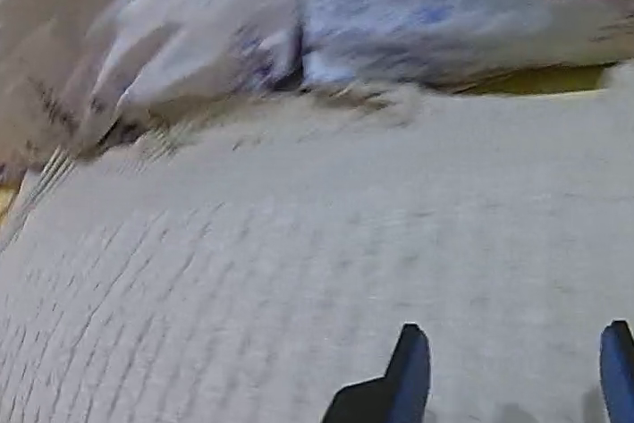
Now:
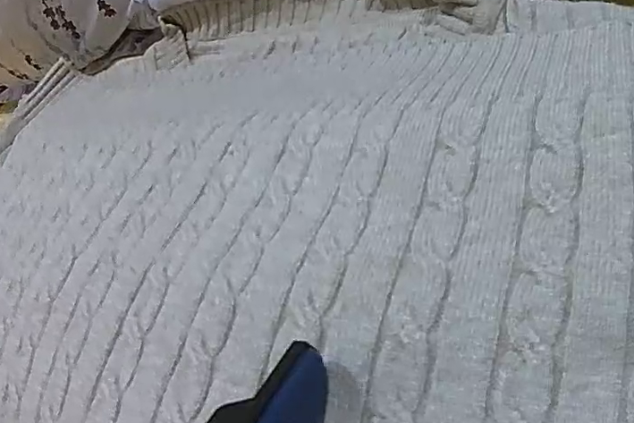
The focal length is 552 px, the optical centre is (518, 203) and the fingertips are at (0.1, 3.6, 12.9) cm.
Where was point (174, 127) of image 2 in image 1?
[164, 210]
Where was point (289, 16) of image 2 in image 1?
[251, 115]
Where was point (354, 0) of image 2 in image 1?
[301, 101]
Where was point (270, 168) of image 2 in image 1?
[238, 241]
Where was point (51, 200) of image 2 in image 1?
[65, 269]
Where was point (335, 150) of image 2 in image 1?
[287, 225]
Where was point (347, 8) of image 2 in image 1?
[296, 108]
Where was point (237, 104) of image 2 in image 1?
[213, 190]
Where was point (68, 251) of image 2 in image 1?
[85, 308]
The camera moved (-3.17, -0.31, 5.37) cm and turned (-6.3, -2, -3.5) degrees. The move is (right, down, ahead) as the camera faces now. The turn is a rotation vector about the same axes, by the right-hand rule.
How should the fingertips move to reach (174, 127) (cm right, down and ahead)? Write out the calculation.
In image 1: (164, 210)
Lens distortion: too large to triangulate
Estimated depth: about 19.0 cm
Right of the camera: about -13.9 cm
Down from the camera: about -3.1 cm
From the fingertips = (right, down, depth) - fingertips = (-13.9, -3.1, 19.0) - (0.1, 3.6, 12.9) = (-14.0, -6.7, 6.1) cm
If I closed now, would that point be between the fingertips? no
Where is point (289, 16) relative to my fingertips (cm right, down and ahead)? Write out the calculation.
In image 1: (251, 115)
Lens distortion: too large to triangulate
Estimated depth: about 25.4 cm
Right of the camera: about -11.7 cm
Down from the camera: about -9.6 cm
From the fingertips = (right, down, depth) - fingertips = (-11.7, -9.6, 25.4) - (0.1, 3.6, 12.9) = (-11.8, -13.2, 12.5) cm
If I closed now, would that point be between the fingertips? no
